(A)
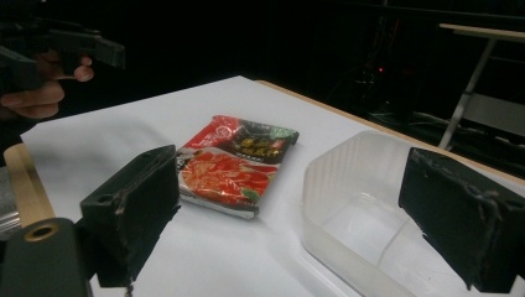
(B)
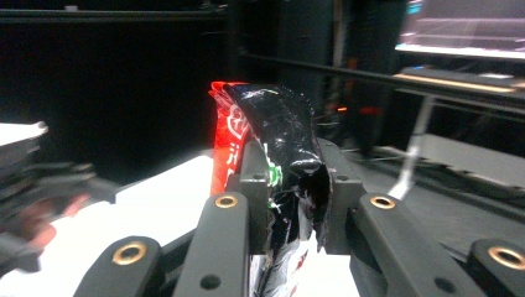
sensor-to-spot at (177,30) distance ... 128.3 centimeters
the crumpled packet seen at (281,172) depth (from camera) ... 8.1 centimeters
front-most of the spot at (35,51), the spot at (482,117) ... the spot at (35,51)
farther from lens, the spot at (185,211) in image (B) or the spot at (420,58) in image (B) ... the spot at (420,58) in image (B)
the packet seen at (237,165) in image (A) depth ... 34.7 centimeters
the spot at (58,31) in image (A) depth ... 28.4 centimeters
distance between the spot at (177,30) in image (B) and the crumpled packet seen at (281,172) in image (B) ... 139.3 centimeters
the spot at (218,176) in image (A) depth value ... 31.9 centimeters
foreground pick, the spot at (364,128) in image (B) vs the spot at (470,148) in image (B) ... the spot at (470,148) in image (B)
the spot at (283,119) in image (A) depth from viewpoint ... 54.7 centimeters
